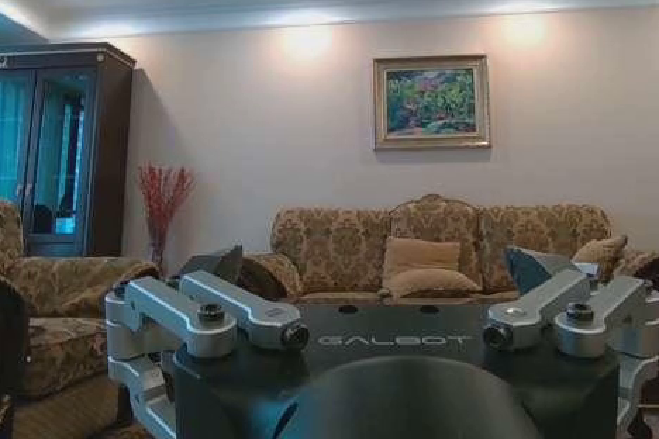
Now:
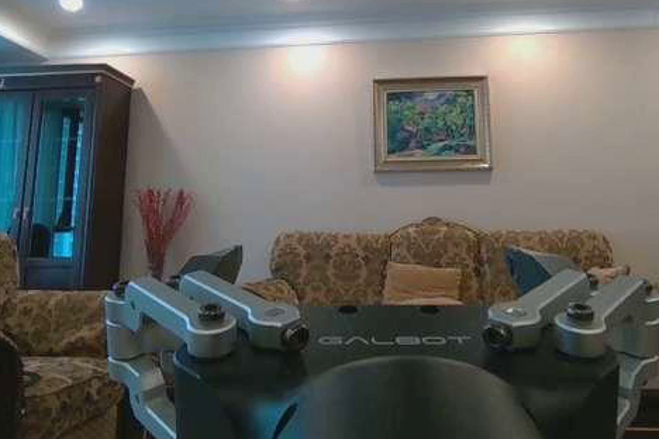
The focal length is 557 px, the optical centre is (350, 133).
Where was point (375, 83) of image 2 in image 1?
[375, 62]
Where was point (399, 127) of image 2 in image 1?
[398, 105]
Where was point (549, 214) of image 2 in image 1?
[548, 191]
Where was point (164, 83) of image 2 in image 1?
[164, 63]
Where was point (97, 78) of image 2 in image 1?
[99, 56]
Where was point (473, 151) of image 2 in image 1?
[473, 129]
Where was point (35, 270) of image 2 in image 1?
[38, 246]
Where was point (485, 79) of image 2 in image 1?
[484, 58]
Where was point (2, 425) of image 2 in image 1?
[8, 370]
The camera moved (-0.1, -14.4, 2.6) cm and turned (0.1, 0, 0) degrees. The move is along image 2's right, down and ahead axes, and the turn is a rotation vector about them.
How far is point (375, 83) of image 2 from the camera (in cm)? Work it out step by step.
In image 1: (375, 62)
Lens distortion: small
With the camera's turn undone = (375, 62) rotated by (-0.1, 0, 0) degrees = (375, 63)
Parallax in y = 63 - 83 = -20 px
Pixels from centre = 63 - 133 = -70 px
Depth = (focal length × move down - pixels from centre × move ahead) / parallax = (557 × (-14.4) - (-70) × 2.6) / (-20) = (-8020.8 - (-182)) / (-20) = -7838.8 / (-20) = 391.9 cm
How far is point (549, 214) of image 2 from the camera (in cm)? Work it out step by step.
In image 1: (548, 191)
Lens distortion: small
With the camera's turn undone = (548, 191) rotated by (-0.1, 0, 0) degrees = (548, 192)
Parallax in y = 192 - 214 = -22 px
Pixels from centre = 192 - 133 = 59 px
Depth = (focal length × move down - pixels from centre × move ahead) / parallax = (557 × (-14.4) - 59 × 2.6) / (-22) = (-8020.8 - 153.4) / (-22) = -8174.2 / (-22) = 371.6 cm
